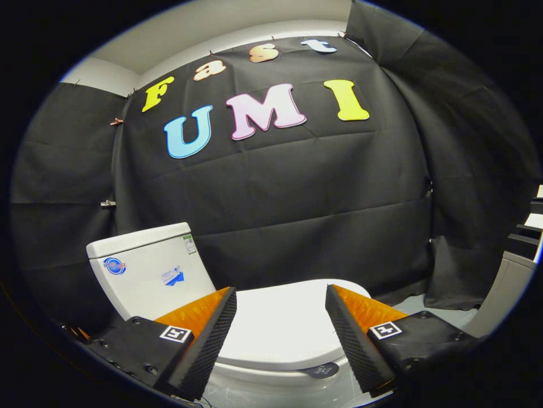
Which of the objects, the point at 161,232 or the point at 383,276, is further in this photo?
the point at 383,276

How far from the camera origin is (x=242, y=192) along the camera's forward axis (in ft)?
2.707

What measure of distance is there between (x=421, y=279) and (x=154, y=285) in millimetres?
1168

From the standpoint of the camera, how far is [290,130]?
0.781 metres

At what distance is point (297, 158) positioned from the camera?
779 mm

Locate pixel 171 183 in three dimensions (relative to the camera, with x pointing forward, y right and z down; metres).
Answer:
(0.896, -0.543, -0.129)

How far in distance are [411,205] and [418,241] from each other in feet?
0.695

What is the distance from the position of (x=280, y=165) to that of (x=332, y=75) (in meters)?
0.671

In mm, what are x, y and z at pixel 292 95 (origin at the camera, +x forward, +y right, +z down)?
(774, 94, -623)

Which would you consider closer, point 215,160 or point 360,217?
point 360,217

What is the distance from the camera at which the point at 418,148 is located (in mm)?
662

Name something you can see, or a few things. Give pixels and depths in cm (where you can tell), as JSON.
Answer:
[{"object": "small dark round tag", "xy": [322, 370]}, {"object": "pale ceiling", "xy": [208, 28]}, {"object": "toilet lid", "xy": [279, 328]}, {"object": "cistern", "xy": [149, 272], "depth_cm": 36.4}]

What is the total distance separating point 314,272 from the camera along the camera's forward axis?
77.3 cm

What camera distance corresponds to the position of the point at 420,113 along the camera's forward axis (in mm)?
579

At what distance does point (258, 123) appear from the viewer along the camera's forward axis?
31.82 inches

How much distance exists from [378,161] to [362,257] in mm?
504

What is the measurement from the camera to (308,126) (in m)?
0.765

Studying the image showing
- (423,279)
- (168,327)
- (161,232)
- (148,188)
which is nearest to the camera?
(168,327)
